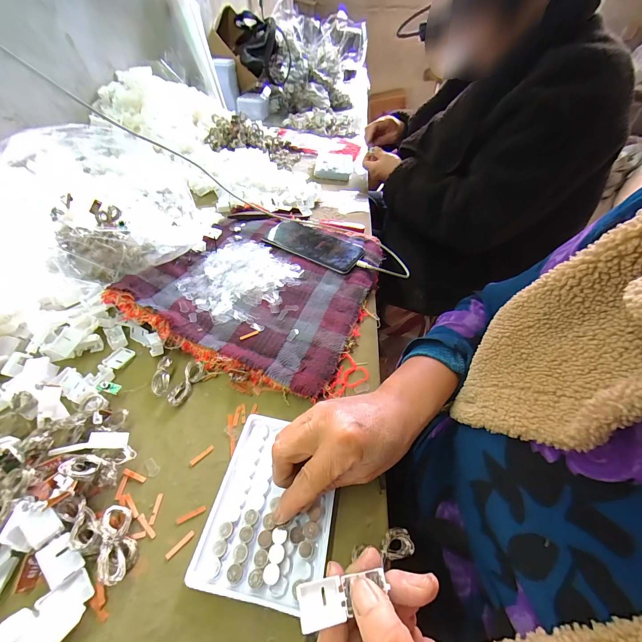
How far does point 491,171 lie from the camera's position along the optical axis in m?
0.55

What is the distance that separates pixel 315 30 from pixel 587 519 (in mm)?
1852

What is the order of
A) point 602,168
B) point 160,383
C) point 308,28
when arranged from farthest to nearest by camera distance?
point 308,28
point 602,168
point 160,383

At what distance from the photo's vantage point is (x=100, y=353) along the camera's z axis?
0.34 metres

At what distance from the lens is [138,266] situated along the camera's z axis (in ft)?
1.38

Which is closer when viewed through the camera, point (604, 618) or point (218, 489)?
point (604, 618)

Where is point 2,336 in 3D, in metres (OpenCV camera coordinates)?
(-0.343, 0.017, 0.325)

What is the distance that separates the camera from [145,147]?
71.4 cm

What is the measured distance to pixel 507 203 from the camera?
0.55m

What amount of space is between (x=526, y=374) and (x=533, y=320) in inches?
1.71

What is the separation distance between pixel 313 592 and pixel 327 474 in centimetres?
6.4

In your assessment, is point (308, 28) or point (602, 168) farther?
point (308, 28)

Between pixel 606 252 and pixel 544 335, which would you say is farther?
pixel 544 335

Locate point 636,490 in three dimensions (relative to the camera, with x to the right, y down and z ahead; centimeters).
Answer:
(17.8, 9.5, 16.9)

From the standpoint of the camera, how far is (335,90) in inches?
54.35

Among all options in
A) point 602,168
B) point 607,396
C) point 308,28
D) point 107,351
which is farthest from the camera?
point 308,28

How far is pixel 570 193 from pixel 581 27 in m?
0.27

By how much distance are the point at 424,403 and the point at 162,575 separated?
23.9cm

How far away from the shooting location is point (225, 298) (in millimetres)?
392

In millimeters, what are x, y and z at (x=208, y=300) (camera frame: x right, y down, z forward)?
(-145, -27, 388)

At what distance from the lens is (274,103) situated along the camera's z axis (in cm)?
131.1

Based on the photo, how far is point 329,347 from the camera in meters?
0.35

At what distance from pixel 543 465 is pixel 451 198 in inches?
20.15
